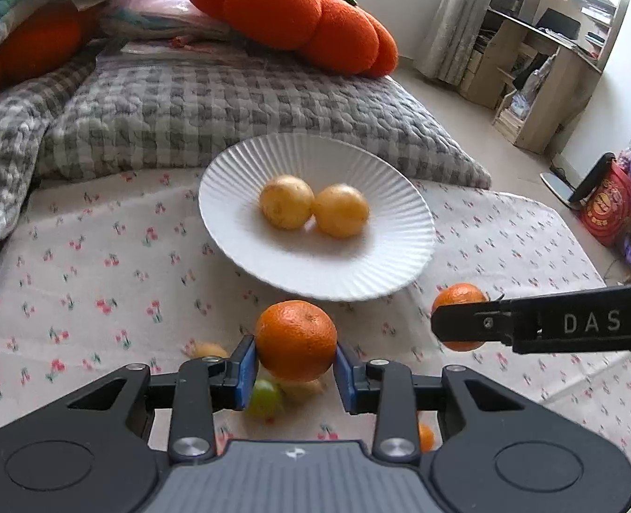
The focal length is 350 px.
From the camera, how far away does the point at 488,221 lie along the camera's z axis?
0.432 m

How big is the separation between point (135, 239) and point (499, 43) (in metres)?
2.448

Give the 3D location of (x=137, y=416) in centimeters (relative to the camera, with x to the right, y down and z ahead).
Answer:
(-4.4, 3.9, 7.2)

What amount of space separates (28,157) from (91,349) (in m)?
0.213

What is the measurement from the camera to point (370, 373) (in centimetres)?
10.5

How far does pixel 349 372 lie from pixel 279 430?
130 mm

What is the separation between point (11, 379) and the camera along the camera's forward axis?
169mm

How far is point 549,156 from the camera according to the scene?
5.718ft

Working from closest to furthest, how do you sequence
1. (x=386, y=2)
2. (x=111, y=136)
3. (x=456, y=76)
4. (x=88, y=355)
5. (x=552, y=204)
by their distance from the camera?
(x=88, y=355)
(x=111, y=136)
(x=552, y=204)
(x=386, y=2)
(x=456, y=76)

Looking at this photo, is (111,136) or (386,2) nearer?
(111,136)

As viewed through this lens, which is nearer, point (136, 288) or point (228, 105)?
point (136, 288)

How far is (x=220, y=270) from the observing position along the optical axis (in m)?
0.279

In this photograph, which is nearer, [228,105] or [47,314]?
[47,314]

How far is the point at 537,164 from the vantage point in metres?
1.626

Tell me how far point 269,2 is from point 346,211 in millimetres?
293

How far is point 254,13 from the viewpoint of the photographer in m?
0.357

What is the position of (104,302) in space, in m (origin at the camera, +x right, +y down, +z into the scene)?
(-0.163, 0.035, 0.233)

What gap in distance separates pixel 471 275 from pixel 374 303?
13.4 cm

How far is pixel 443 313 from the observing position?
16.2 cm

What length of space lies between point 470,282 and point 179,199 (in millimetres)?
307

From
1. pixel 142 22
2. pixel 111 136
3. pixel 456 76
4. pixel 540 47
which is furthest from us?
pixel 456 76

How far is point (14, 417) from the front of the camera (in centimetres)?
15.3

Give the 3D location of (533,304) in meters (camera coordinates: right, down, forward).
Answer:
(0.071, 0.015, 0.097)
